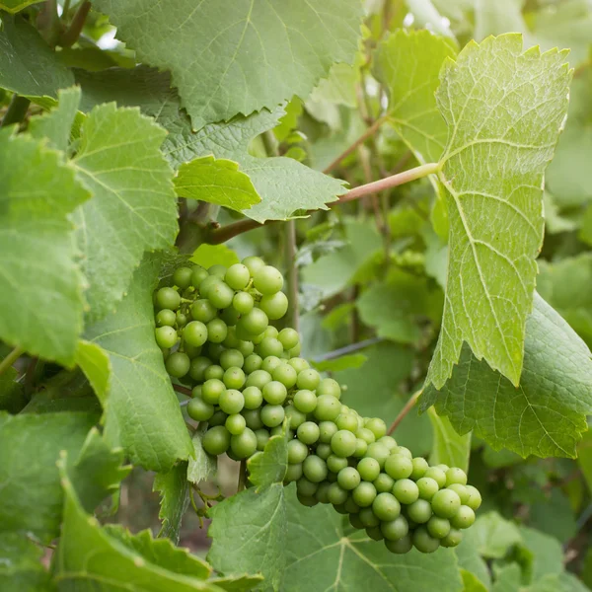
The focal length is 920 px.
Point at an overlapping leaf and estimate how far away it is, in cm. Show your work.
Pixel: (140, 380)
Opposite edges: (144, 259), (154, 469)
Size in the image = √((154 - 144)² + (469 - 259)²) = 210 px
Real size ≈ 6.6 cm
Depth = focal length × real size / size in the image = 920 × 6.6 / 210 = 28.9 cm
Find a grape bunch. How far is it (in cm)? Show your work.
Pixel: (308, 405)
Opposite edges: (160, 289), (456, 544)
Size in the image = √((456 - 160)² + (544 - 289)²) = 391 px
Real size ≈ 13.0 cm
Depth = focal length × real size / size in the image = 920 × 13.0 / 391 = 30.6 cm
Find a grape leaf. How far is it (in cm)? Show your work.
Pixel: (497, 202)
Opposite edges: (480, 359), (512, 34)
Size in the image = √((512 - 480)² + (359 - 34)²) = 327 px
Real size ≈ 11.6 cm
Depth = focal length × real size / size in the image = 920 × 11.6 / 327 = 32.6 cm
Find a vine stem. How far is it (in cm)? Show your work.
Pixel: (344, 198)
Opposite edges: (204, 240), (439, 167)
Size in the image = √((439 - 204)² + (240 - 167)²) = 246 px
Real size ≈ 9.3 cm
Depth = focal length × real size / size in the image = 920 × 9.3 / 246 = 34.8 cm
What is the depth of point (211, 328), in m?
0.303
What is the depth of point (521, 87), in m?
0.326
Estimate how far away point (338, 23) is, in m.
0.364
